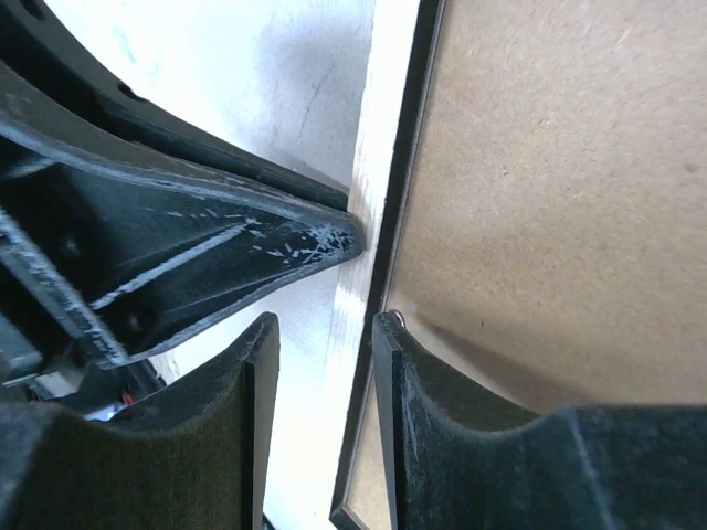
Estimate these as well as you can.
Tell which is farther away: the spot at pixel 65,504 or the spot at pixel 650,233.
the spot at pixel 650,233

The board at 604,199 is less than 3 inches from camera, true? Return a boolean.
false

which one is more distant the spot at pixel 319,366 or the rail at 392,110
the spot at pixel 319,366

What's the range from the camera to the spot at pixel 613,334? Roughly is fine.
approx. 4 inches

Is the spot at pixel 556,70 nearer than 5.9 inches to the camera or not? Return a boolean.
true

What's the as-the-crow-flies distance from the rail at 392,110 to the board at 604,199? Roughly is fine.
approx. 2 inches

Give me the range from the camera to the spot at pixel 2,304. Roughly is fine.
approx. 5 inches

what is distance of the spot at pixel 351,118 to the camera
Roughly is fine.
approx. 7 inches

